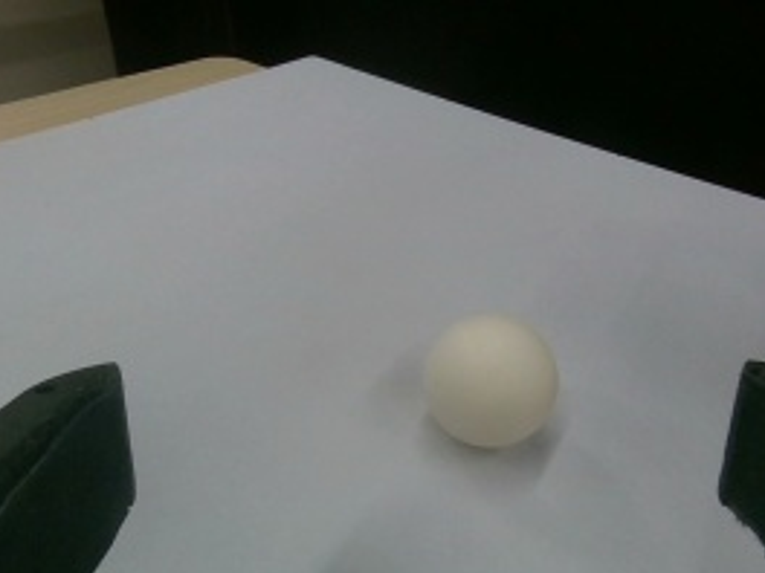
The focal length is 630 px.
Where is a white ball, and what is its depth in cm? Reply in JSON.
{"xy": [494, 380], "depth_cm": 17.6}
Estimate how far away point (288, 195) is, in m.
0.316
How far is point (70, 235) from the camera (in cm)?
27.0
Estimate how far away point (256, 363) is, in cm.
22.0
